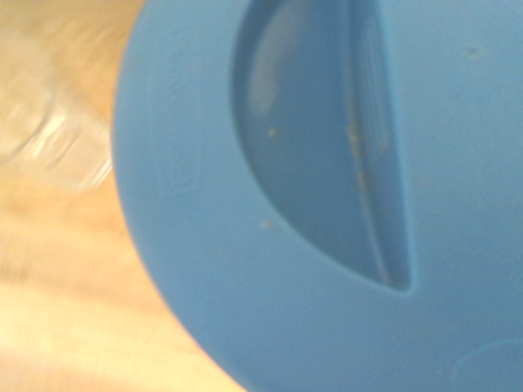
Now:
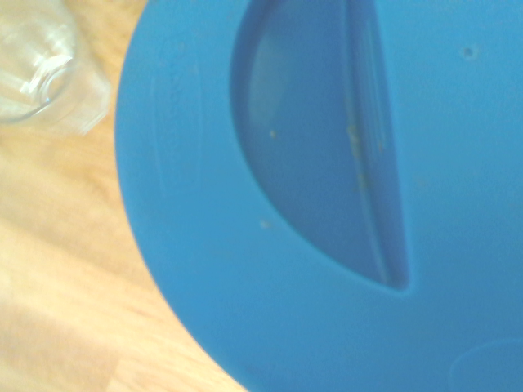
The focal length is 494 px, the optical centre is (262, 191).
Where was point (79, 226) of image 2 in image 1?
[113, 274]
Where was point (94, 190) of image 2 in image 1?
[120, 234]
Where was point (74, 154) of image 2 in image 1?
[95, 204]
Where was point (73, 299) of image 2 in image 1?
[121, 351]
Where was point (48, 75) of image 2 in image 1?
[55, 134]
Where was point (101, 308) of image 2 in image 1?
[151, 354]
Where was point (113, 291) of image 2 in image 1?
[159, 333]
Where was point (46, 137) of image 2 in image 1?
[65, 194]
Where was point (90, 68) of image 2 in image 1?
[93, 119]
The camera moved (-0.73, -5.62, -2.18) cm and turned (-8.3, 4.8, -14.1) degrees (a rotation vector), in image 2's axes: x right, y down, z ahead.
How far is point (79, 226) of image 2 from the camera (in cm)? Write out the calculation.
In image 1: (113, 274)
Lens distortion: small
Without the rotation = (113, 274) rotated by (8.3, -4.8, 14.1) degrees = (61, 159)
Parallax in y = 159 - 226 = -67 px
Pixels from centre = 159 - 191 = -32 px
Depth = (focal length × move down - pixels from centre × move ahead) / parallax = (494 × (-5.62) - (-32) × (-2.18)) / (-67) = (-2776.28 - 69.76) / (-67) = -2846.04 / (-67) = 42.5 cm
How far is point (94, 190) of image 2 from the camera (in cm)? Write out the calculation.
In image 1: (120, 234)
Lens distortion: small
Without the rotation = (120, 234) rotated by (8.3, -4.8, 14.1) degrees = (76, 121)
Parallax in y = 121 - 190 = -69 px
Pixels from centre = 121 - 191 = -70 px
Depth = (focal length × move down - pixels from centre × move ahead) / parallax = (494 × (-5.62) - (-70) × (-2.18)) / (-69) = (-2776.28 - 152.6) / (-69) = -2928.88 / (-69) = 42.4 cm
